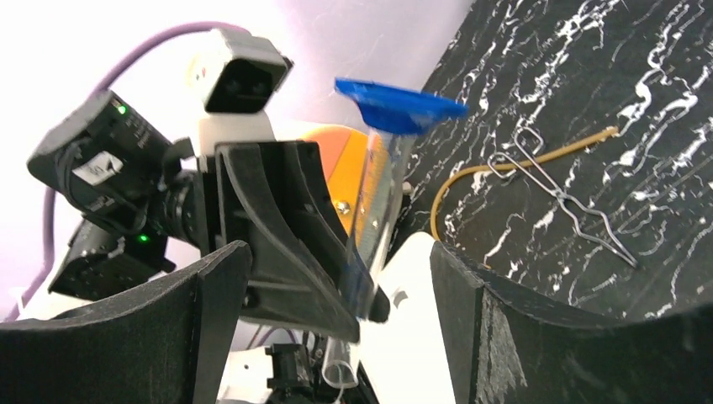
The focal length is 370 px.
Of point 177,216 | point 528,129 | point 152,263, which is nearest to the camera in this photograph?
point 177,216

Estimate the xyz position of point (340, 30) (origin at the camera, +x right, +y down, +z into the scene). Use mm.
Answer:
(-32, -327, 679)

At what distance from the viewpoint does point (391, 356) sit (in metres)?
0.547

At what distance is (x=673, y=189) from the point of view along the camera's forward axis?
0.364 meters

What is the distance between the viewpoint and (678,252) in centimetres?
34.3

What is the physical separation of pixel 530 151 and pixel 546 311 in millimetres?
485

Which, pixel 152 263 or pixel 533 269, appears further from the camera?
pixel 533 269

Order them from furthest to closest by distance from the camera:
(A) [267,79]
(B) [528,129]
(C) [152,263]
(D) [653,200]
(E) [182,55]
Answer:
(E) [182,55], (B) [528,129], (D) [653,200], (C) [152,263], (A) [267,79]

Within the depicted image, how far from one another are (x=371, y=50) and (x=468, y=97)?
221mm

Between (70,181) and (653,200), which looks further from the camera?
(653,200)

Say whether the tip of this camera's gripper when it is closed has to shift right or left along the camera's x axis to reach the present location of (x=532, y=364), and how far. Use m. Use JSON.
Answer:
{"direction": "right", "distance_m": 0.040}

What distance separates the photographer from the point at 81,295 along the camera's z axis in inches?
10.93

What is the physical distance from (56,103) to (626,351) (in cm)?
72.4

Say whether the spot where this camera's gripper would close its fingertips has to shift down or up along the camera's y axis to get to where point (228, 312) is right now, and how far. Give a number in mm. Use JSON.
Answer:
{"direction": "down", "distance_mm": 19}

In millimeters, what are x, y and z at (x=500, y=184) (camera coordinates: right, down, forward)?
(205, -30, 520)

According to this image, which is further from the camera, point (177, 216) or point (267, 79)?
point (177, 216)

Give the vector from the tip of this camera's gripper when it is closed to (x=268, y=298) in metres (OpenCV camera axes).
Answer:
(-0.043, 0.035, 0.059)

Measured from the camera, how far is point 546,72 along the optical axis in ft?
1.740

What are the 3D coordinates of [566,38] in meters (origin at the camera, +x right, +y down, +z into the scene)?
(0.305, -0.244, 0.526)

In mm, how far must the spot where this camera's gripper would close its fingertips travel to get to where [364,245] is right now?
22

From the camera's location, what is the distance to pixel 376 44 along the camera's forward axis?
71.8cm

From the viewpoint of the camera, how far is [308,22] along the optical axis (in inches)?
25.60

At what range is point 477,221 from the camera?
0.526 meters

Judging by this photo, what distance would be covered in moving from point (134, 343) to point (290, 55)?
667mm

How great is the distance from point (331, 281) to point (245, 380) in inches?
14.82

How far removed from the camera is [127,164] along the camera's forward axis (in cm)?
22.9

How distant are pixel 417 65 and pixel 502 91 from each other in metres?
0.239
